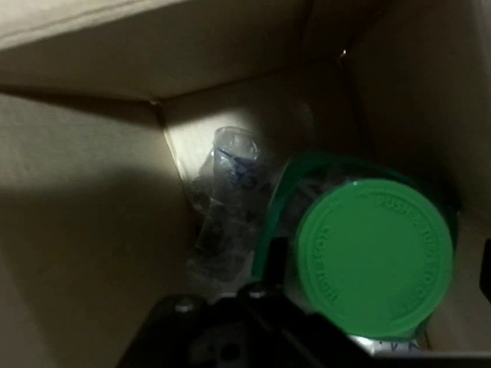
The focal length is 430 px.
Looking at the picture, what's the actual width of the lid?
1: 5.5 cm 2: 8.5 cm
1: 5.5 cm
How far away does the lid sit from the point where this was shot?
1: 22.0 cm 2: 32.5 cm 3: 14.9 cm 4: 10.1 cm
3: 14.9 cm
